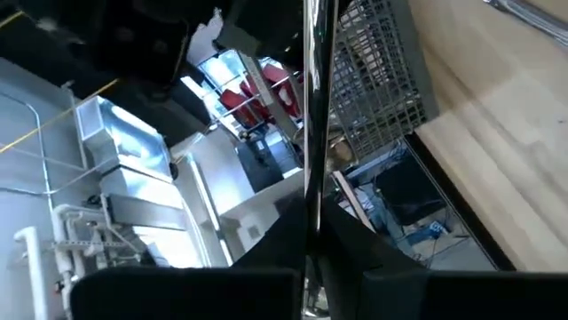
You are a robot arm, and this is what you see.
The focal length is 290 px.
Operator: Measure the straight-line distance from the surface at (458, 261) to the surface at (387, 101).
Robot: about 281 cm
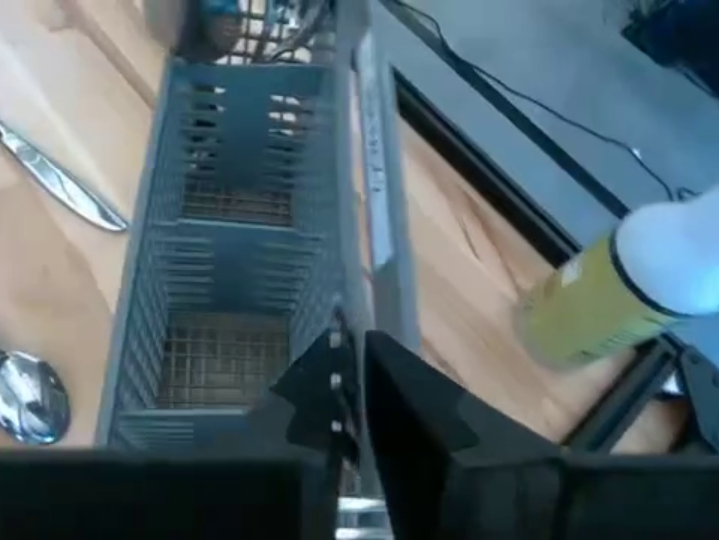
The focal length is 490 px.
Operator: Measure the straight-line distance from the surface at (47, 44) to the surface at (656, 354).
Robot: about 56 cm
